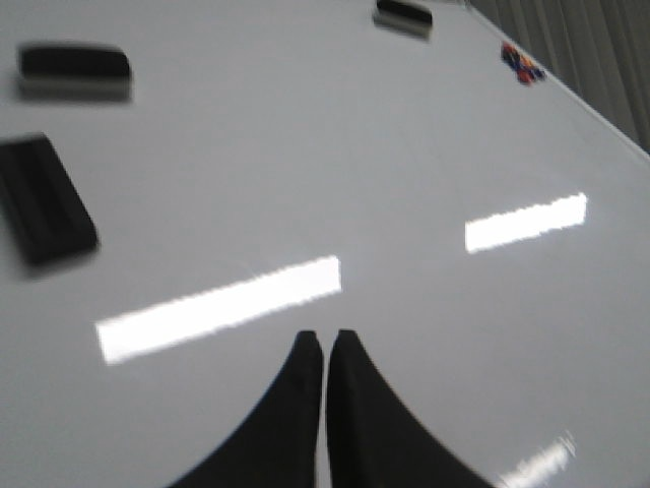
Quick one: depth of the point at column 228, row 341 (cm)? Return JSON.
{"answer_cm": 39.6}
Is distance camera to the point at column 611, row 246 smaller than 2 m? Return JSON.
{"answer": true}
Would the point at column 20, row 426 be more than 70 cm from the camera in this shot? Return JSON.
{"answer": false}
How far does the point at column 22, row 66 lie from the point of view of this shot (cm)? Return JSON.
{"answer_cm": 48.8}
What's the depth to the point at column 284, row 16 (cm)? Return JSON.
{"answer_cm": 76.4}
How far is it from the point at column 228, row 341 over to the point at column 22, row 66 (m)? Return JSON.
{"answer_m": 0.338}
